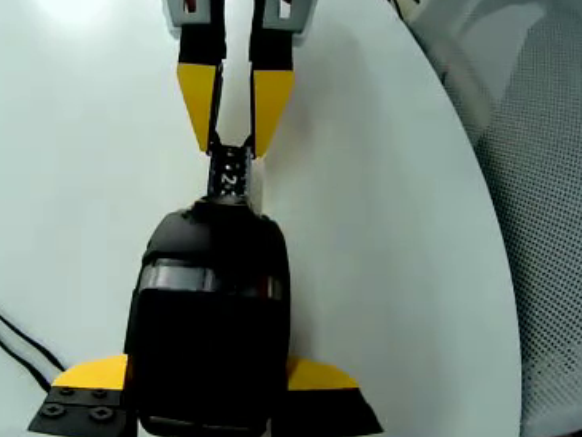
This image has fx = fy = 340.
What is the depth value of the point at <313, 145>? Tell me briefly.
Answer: Around 22.6 cm.
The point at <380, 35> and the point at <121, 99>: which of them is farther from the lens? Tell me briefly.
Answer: The more distant is the point at <380, 35>.
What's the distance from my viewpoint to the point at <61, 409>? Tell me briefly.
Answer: Estimated at 6.3 cm.
